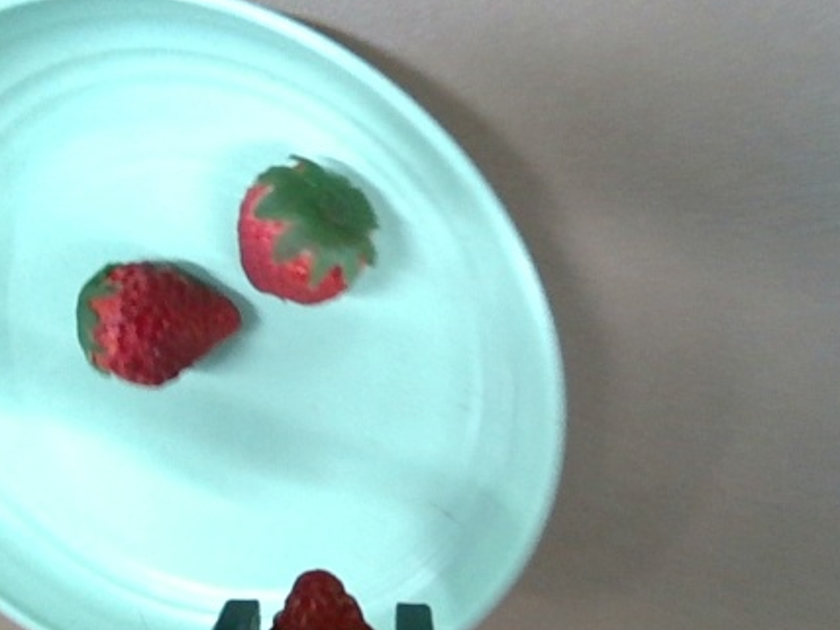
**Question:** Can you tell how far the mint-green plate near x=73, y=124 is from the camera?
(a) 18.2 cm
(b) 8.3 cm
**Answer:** a

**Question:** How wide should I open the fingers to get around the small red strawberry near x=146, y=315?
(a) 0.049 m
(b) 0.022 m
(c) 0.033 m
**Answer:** c

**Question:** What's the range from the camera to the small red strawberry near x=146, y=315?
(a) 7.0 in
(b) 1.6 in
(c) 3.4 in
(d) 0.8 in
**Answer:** a

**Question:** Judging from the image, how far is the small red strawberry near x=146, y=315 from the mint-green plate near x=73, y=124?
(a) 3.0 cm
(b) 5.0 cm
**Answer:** b

